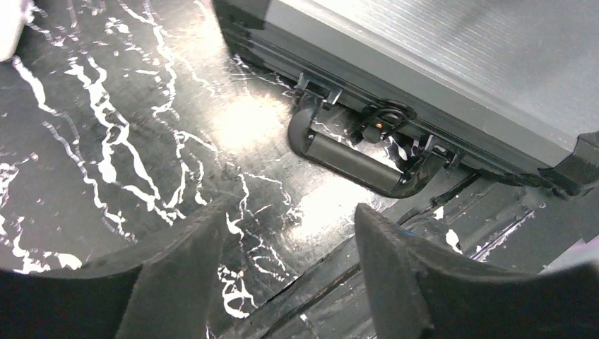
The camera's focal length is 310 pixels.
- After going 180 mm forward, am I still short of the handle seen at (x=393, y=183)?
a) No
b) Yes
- a) No
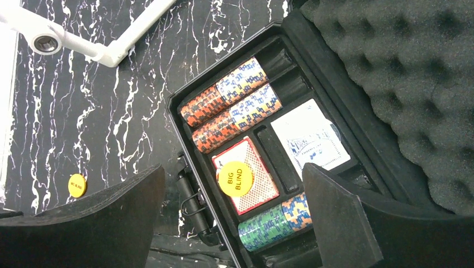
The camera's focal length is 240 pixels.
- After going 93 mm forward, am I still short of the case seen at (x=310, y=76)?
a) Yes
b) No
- a) Yes
